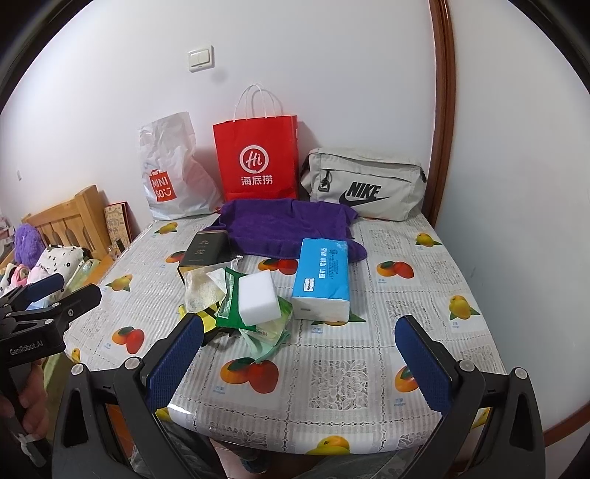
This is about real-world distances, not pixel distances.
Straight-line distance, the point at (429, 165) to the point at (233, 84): 0.739 metres.
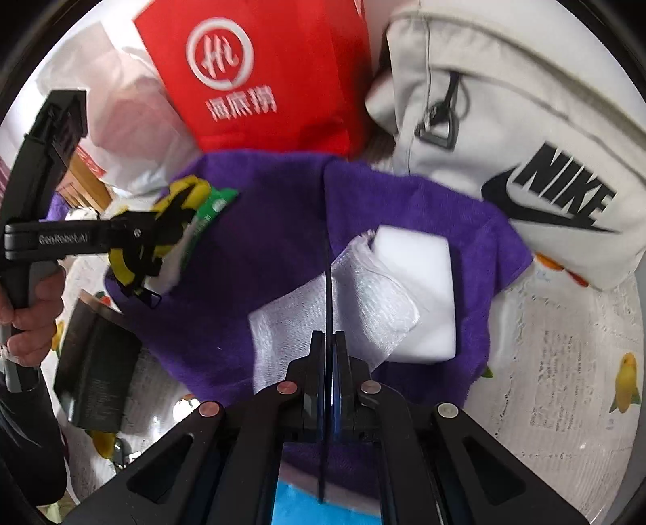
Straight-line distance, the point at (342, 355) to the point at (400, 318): 0.042 metres.
